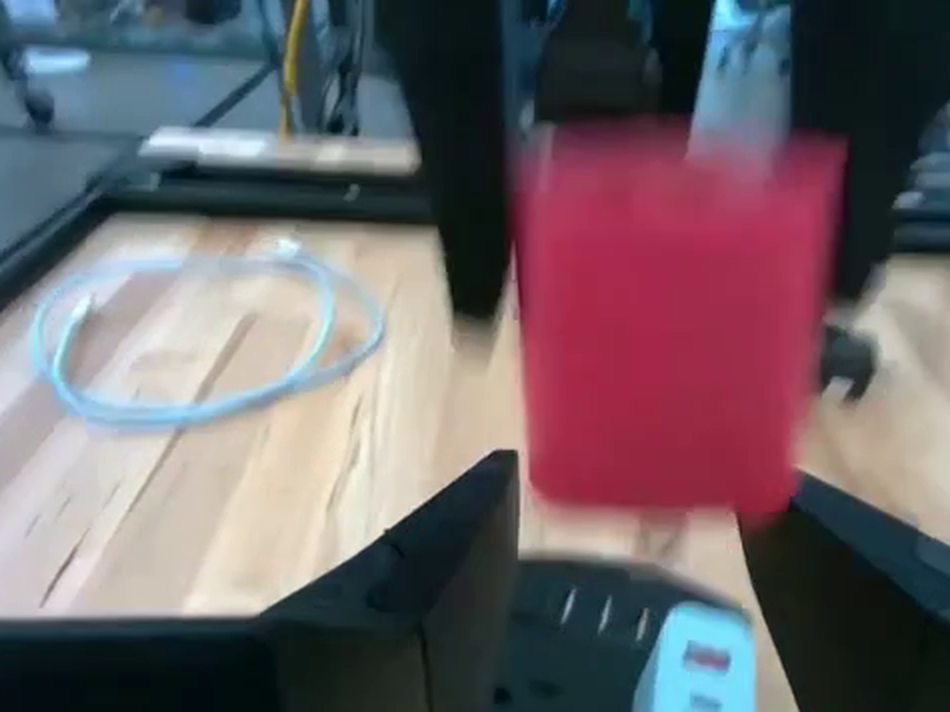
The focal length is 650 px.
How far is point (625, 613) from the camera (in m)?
0.244
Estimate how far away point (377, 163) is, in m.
0.579
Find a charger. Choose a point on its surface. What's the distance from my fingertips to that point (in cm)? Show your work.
Where the fingertips would meet: at (631, 480), depth ≈ 11.0 cm
Charger: at (697, 671), depth ≈ 18.8 cm
Ahead = object depth − fingertip depth = 18.8 − 11.0 = 7.8 cm
Right of the fingertips ≈ 2.6 cm
Down from the fingertips ≈ 6.9 cm
Straight-line distance = √(ahead² + right² + down²) = √(7.8² + 2.6² + 6.9²) = 10.7 cm
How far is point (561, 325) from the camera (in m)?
0.075
